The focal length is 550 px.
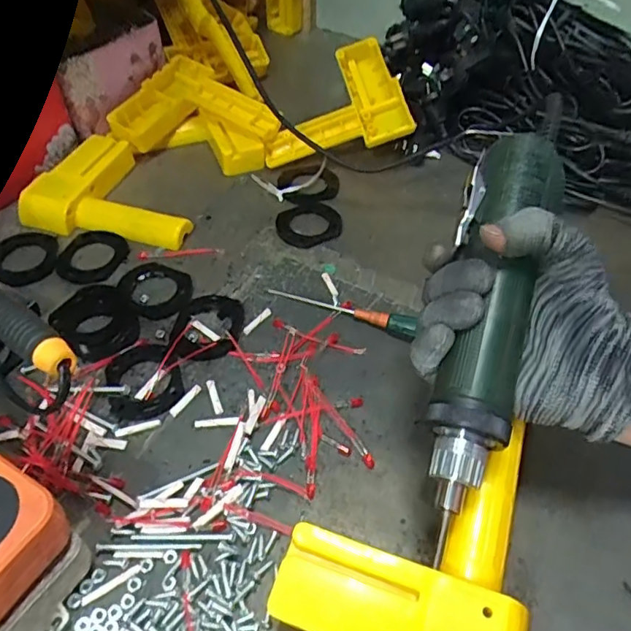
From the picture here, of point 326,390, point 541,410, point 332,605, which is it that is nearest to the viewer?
point 332,605

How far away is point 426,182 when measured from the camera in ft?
1.76

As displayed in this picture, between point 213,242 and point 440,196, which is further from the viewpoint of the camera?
point 440,196

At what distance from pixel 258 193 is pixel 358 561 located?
14.01 inches

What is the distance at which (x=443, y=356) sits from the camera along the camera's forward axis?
0.29 m

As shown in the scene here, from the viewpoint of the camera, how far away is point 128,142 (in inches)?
21.07

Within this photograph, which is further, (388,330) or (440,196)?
(440,196)

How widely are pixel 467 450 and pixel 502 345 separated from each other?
0.06 m

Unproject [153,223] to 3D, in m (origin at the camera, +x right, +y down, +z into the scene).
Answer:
(-0.139, -0.079, 0.473)

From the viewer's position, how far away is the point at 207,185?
0.53 m

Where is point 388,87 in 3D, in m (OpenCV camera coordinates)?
(0.072, -0.226, 0.539)

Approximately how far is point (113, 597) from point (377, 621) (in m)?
0.14

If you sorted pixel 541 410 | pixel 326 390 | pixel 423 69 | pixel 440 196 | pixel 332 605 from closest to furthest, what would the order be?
pixel 332 605 → pixel 541 410 → pixel 326 390 → pixel 440 196 → pixel 423 69

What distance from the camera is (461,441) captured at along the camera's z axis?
0.875ft

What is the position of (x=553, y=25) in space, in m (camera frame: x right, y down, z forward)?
(0.244, -0.297, 0.557)

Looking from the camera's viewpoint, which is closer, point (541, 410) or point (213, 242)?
point (541, 410)

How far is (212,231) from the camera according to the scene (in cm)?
49.0

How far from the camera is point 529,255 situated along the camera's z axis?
0.29 metres

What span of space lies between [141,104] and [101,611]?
0.46 metres

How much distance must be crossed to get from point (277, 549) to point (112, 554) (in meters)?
0.09

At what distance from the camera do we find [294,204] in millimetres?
509

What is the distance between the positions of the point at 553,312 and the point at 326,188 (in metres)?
0.29

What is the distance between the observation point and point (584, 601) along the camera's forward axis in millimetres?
295
